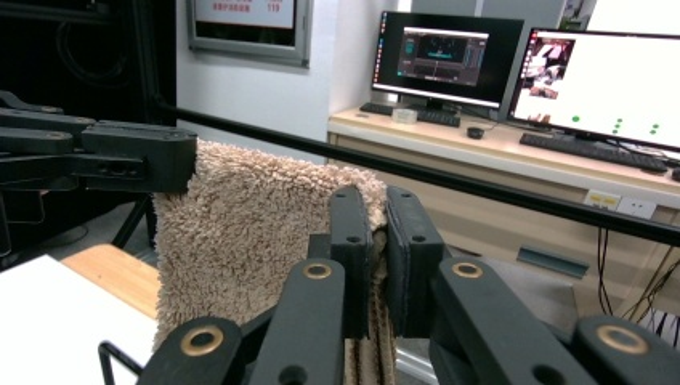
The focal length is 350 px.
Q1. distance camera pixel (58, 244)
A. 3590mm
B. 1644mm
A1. B

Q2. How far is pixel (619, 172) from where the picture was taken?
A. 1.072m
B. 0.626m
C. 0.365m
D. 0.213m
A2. A

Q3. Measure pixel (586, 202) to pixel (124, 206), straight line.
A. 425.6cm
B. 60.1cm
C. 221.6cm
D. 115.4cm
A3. C

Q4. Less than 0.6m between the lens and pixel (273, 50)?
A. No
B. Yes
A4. A

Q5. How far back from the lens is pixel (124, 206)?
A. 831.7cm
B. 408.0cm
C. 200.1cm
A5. C

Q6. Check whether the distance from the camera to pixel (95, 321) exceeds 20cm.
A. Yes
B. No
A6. A

